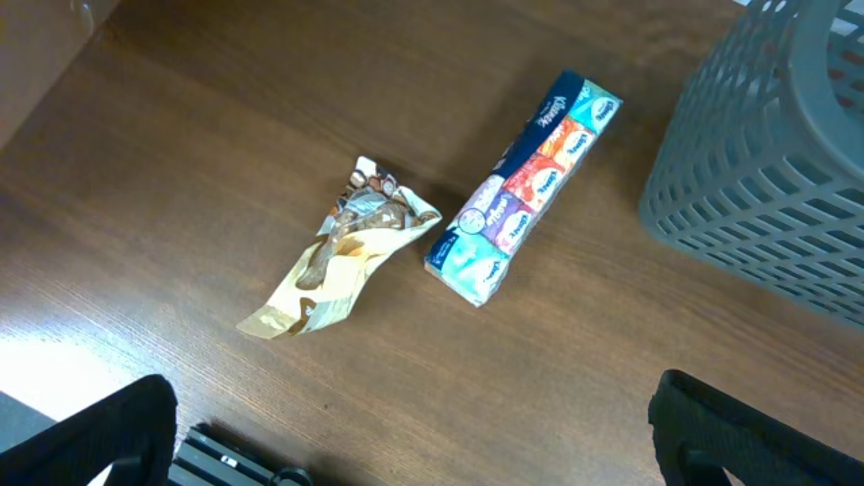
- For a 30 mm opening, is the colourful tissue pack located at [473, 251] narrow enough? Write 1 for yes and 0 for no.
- 0
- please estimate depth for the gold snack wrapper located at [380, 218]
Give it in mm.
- Roughly 431 mm.
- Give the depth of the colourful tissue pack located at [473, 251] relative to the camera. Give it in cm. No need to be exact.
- Looks like 42 cm.
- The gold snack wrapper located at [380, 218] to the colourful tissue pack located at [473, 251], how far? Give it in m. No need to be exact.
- 0.10 m
